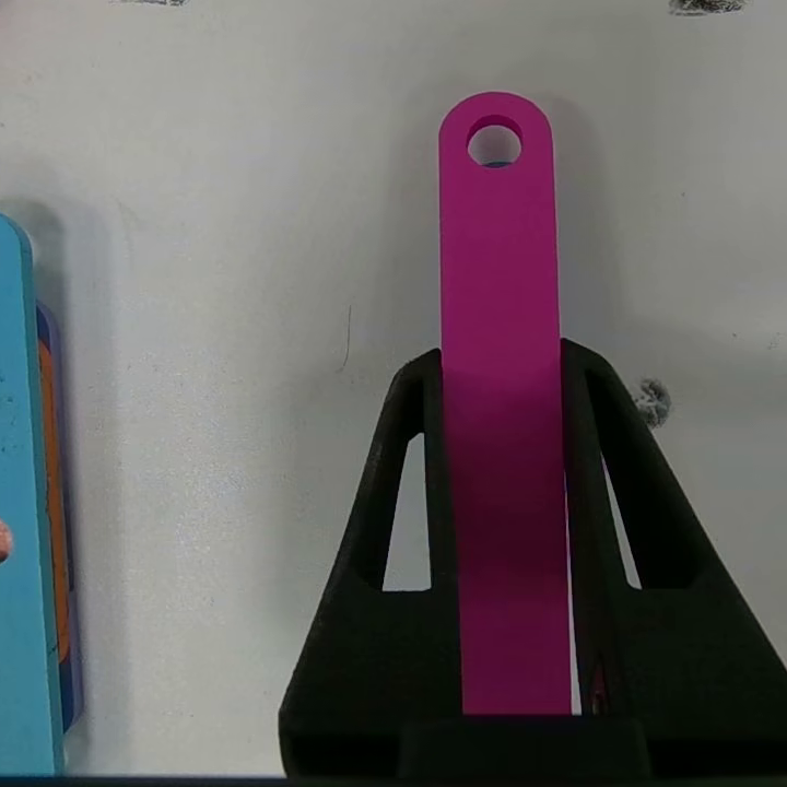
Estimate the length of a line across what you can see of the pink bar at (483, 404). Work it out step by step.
Physical span ~ 2.0 cm
Endpoints: (442, 406), (561, 401)
Span in pixels = sqrt((561 - 442)**2 + (406 - 401)**2) = 119 px
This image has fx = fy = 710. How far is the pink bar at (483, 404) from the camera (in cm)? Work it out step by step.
Depth = focal length * physical span / span in pixels = 710 * 2.0 / 119 = 11.9 cm
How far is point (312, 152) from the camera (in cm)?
13.3
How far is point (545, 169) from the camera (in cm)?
11.9
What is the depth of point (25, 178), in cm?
13.4
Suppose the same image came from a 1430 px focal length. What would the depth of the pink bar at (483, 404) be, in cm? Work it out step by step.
Depth = focal length * physical span / span in pixels = 1430 * 2.0 / 119 = 24.0 cm
